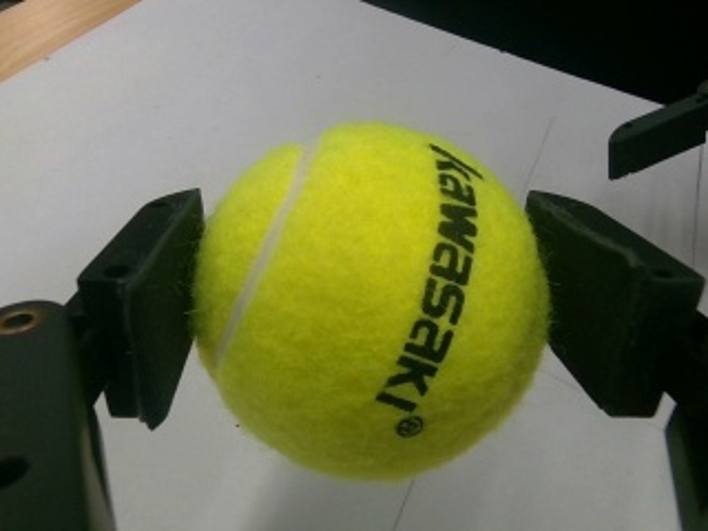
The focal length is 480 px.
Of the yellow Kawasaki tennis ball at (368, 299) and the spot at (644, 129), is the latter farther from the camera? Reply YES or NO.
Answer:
YES
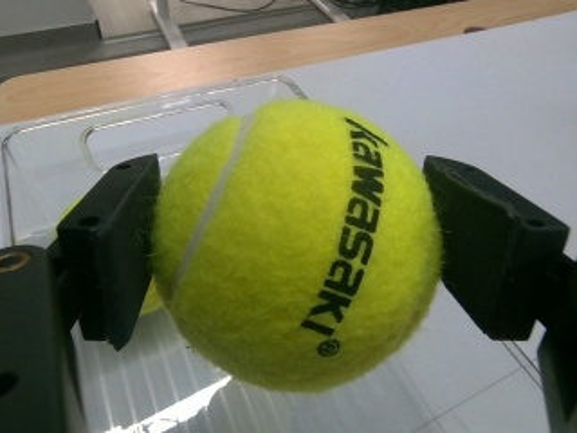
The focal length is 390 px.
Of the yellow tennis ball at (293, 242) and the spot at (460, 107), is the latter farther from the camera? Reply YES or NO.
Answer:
YES
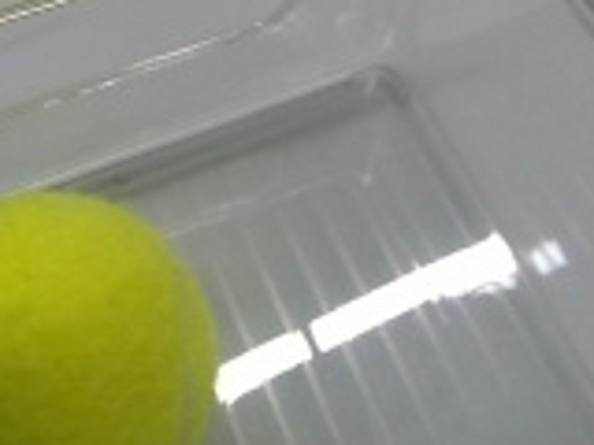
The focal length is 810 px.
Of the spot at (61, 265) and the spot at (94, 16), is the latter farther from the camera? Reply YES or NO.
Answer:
YES
